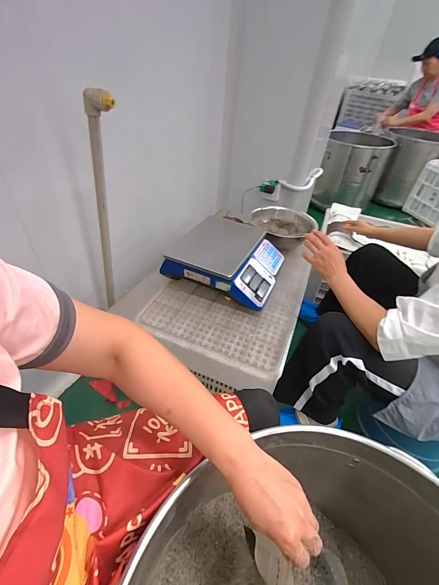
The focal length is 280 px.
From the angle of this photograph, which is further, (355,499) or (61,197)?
(61,197)

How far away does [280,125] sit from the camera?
3.408ft

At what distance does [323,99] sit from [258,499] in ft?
3.93

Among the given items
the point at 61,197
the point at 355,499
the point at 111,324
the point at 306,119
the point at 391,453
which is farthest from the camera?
the point at 306,119

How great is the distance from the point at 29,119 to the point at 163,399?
2.349 feet

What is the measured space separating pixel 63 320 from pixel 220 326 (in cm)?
51.0

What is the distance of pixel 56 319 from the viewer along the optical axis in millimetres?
277

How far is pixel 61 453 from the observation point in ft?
0.77

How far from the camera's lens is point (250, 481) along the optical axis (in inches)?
11.86

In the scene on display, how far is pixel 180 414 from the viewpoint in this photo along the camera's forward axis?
33.0 cm

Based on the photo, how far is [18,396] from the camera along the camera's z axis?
0.22 meters

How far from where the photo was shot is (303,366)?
2.961 feet

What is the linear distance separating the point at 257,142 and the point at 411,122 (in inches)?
68.20

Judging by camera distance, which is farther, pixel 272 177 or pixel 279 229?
pixel 272 177

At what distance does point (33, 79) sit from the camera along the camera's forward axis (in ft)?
1.93

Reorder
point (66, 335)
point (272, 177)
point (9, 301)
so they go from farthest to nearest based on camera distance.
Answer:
point (272, 177) > point (66, 335) > point (9, 301)

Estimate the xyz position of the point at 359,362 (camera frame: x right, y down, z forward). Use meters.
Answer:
(0.310, 0.155, 0.622)

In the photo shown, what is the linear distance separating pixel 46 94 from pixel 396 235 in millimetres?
1077

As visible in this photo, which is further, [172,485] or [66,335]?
[172,485]

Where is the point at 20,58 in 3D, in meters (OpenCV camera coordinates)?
(-0.405, -0.475, 0.571)

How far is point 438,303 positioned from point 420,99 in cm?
228.0

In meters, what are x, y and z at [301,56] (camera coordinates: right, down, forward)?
(0.207, -0.597, 0.710)

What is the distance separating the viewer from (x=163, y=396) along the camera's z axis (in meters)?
0.34
